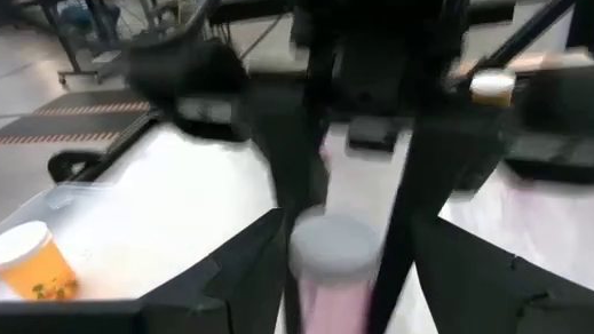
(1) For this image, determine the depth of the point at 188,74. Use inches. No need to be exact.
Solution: Estimated at 5 inches.
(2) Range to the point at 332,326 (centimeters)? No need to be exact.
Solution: Approximately 11 centimeters.
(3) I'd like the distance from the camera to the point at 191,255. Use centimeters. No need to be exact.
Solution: 36 centimeters or so.
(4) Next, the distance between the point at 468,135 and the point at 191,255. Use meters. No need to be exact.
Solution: Just about 0.31 meters.
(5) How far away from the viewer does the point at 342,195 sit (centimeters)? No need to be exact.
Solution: Roughly 40 centimeters.
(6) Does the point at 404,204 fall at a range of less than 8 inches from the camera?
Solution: yep
